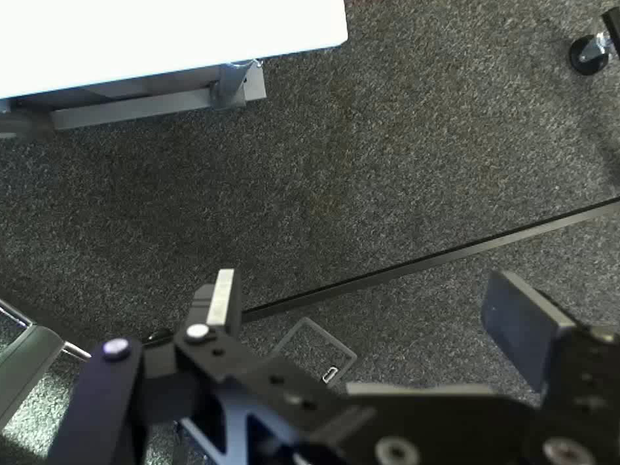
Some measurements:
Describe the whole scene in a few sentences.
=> The camera looks down at a speckled grey carpet, with dark gripper parts blurred along the bottom of the view. A bright white tabletop with a metal frame beneath it fills the upper left, and a caster wheel is visible at the upper right. A long dark strip runs diagonally across the floor, and a small square outline lies on the carpet near the gripper.
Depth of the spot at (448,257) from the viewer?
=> Roughly 125 cm
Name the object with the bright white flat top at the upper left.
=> A white table
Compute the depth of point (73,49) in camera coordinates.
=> Roughly 37 cm
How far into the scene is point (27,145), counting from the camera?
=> Roughly 102 cm
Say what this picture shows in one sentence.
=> A robot's gripper is seen from above over a grey carpeted floor, with the edge of a white table at the upper left and a long dark strip running across the carpet.
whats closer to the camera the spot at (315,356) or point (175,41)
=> Point (175,41)
